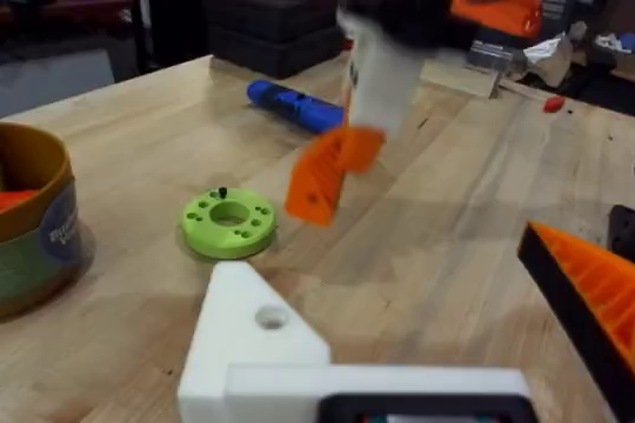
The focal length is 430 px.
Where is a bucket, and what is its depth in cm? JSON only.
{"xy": [18, 250], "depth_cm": 28.4}
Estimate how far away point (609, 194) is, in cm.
57.3
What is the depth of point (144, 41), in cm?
252.1
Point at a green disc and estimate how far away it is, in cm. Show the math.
Location: (229, 215)
Edges: (181, 223), (275, 223)
Span in the image = 275 - 181 = 94 px
Real span ≈ 8.6 cm
Depth = focal length * real span / span in the image = 430 * 8.6 / 94 = 39.3 cm
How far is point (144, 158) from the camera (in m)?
0.506
